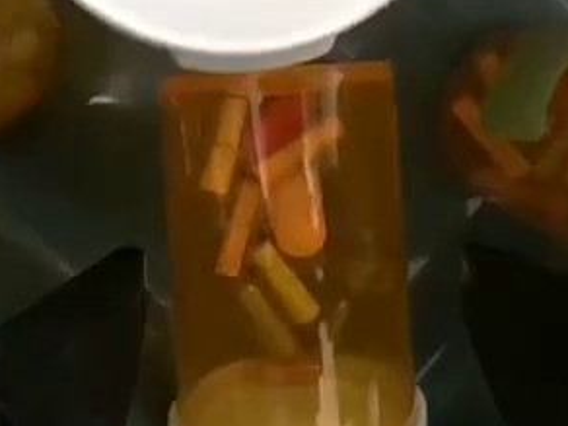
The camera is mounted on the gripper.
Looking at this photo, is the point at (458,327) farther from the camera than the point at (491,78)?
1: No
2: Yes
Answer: 2
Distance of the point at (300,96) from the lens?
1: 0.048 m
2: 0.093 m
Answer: 2
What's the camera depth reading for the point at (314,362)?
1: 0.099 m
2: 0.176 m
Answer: 1
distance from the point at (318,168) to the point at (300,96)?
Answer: 0.011 m
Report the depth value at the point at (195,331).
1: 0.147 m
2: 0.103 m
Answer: 2
